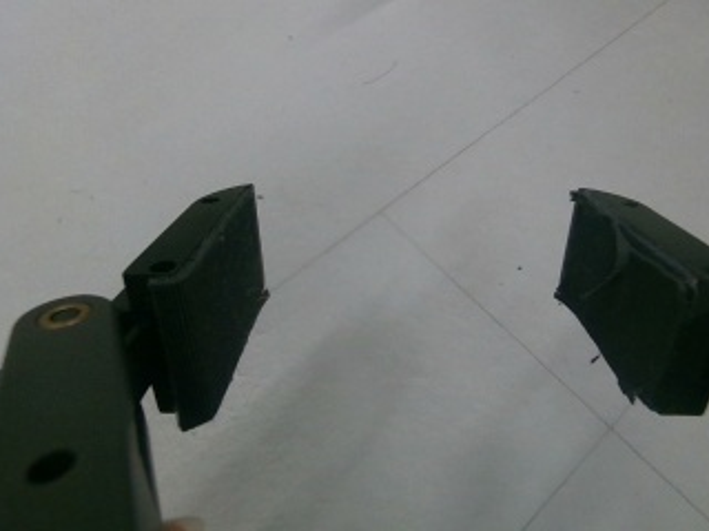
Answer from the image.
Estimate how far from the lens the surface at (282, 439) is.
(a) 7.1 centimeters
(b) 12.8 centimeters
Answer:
b
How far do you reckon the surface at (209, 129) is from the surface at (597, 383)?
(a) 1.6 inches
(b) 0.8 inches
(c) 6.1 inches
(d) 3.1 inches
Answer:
c
